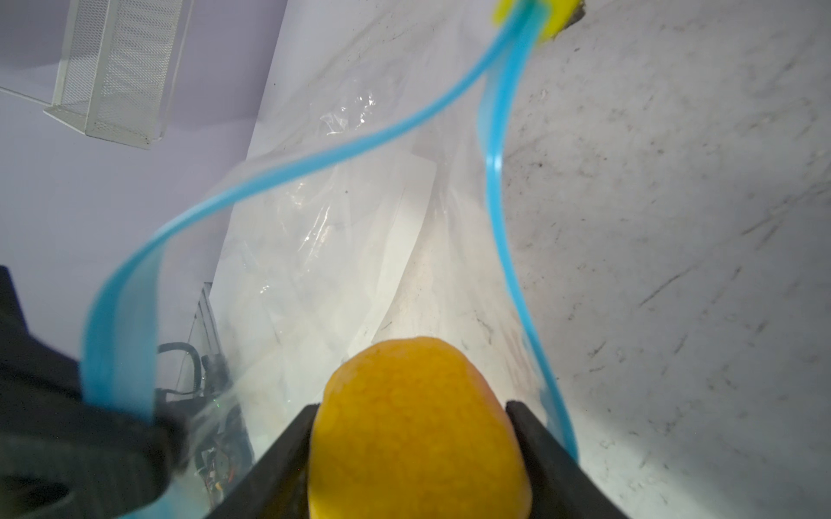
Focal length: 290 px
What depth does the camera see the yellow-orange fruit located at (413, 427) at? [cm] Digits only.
6.7
